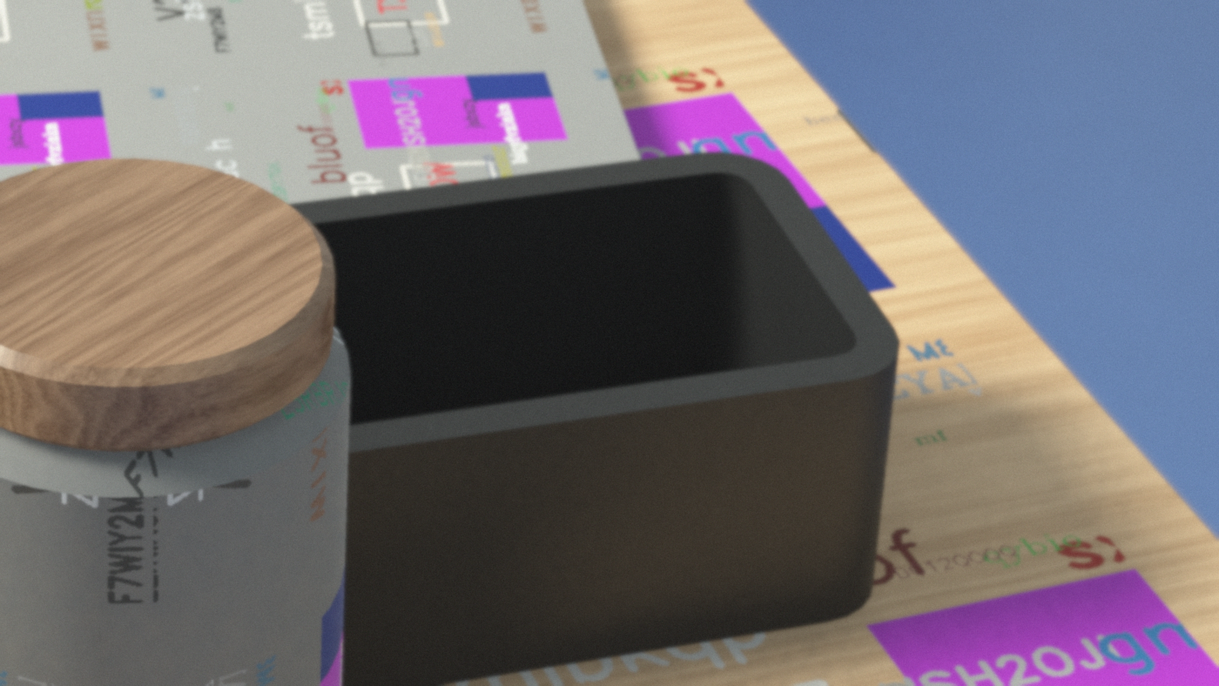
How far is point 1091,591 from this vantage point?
83.5cm

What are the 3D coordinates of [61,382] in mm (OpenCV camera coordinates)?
(-81, 6, 648)

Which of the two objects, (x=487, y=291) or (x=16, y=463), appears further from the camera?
(x=487, y=291)

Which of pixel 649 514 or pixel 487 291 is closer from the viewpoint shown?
pixel 649 514

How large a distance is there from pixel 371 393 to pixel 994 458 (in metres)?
0.125

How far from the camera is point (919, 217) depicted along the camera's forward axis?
946 mm

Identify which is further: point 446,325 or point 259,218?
point 446,325

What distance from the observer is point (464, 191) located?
839 mm

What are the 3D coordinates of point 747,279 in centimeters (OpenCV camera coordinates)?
(2.7, -1.2, 85.7)

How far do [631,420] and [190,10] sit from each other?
0.791ft

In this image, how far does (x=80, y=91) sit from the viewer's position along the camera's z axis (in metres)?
0.950

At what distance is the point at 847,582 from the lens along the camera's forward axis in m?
0.819

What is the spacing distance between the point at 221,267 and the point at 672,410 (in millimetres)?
132

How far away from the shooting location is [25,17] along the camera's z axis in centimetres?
97.5

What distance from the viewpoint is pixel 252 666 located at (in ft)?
2.240

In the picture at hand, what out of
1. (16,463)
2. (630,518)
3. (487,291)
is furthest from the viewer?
(487,291)

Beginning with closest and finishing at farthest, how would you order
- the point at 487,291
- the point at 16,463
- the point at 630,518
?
the point at 16,463 < the point at 630,518 < the point at 487,291

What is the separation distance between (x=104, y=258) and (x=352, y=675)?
0.464ft

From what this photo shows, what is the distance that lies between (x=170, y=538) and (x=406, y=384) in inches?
7.68

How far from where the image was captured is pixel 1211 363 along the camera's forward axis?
2.440 metres

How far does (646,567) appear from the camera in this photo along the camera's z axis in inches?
31.49

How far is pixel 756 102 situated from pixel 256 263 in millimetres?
323

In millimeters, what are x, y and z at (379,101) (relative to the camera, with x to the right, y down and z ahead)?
(-50, -52, 953)
